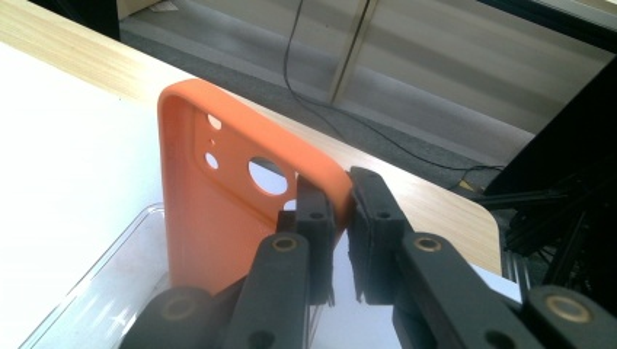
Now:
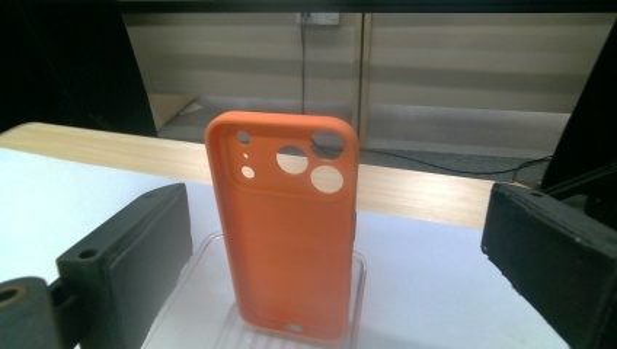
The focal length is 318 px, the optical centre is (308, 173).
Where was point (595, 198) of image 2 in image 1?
[522, 215]
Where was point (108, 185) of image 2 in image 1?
[35, 86]
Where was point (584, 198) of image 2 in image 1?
[513, 213]
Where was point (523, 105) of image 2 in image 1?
[496, 112]
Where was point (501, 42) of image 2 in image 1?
[501, 45]
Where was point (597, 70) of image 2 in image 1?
[573, 103]
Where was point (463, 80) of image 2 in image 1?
[453, 71]
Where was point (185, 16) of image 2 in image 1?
out of view
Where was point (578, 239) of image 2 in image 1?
on the gripper
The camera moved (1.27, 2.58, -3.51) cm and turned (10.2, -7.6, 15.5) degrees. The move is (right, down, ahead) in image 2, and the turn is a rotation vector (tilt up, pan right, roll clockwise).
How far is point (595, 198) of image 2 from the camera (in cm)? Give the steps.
Match in image 1: (522, 215)
Lens distortion: small
Without the rotation = (522, 215) rotated by (-10.2, 7.6, -15.5) degrees = (608, 208)
Shift in x = 608 - 595 = 13 px
Pixels from centre = 608 - 308 = 300 px
Depth = (focal length * move right - pixels from centre * move ahead) / shift = (318 * 1.27 - 300 * (-3.51)) / 13 = (403.86 - (-1053)) / 13 = 1456.86 / 13 = 112.1 cm
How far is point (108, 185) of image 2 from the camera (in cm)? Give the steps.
Match in image 1: (35, 86)
Lens distortion: small
Without the rotation = (35, 86) rotated by (-10.2, 7.6, -15.5) degrees = (99, 211)
Shift in y = 211 - 185 = 26 px
Pixels from centre = 211 - 173 = 38 px
Depth = (focal length * move down - pixels from centre * move ahead) / shift = (318 * 2.58 - 38 * (-3.51)) / 26 = (820.44 - (-133.38)) / 26 = 953.82 / 26 = 36.7 cm
